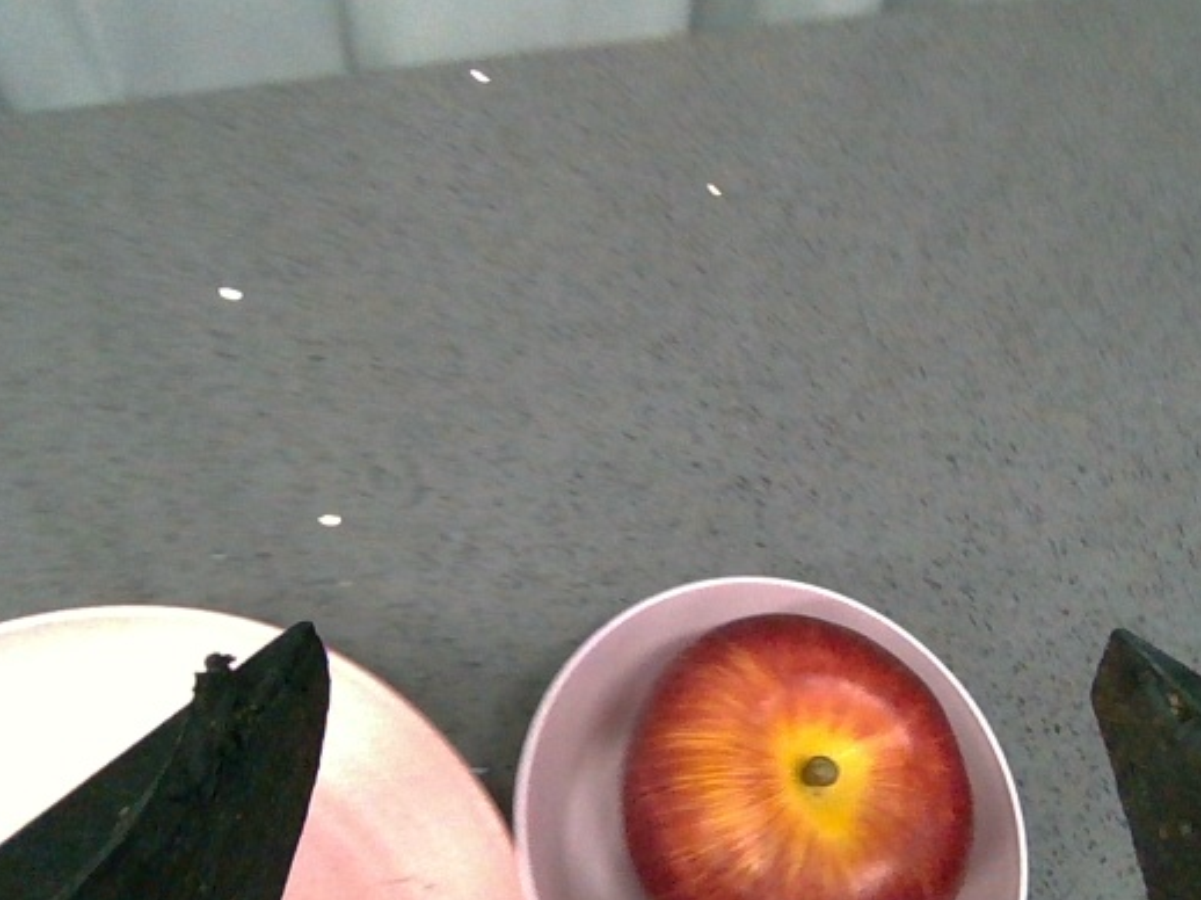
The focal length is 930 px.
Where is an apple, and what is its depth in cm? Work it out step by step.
Position in the image: (794, 778)
Edges: (637, 722), (961, 883)
Apparent size = sqrt((961 - 637)**2 + (883 - 722)**2) = 362 px
Real size ~ 7.6 cm
Distance = focal length * real size / apparent size = 930 * 7.6 / 362 = 19.5 cm
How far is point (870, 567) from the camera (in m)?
0.307
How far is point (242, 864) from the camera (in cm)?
8.2
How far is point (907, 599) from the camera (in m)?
0.302
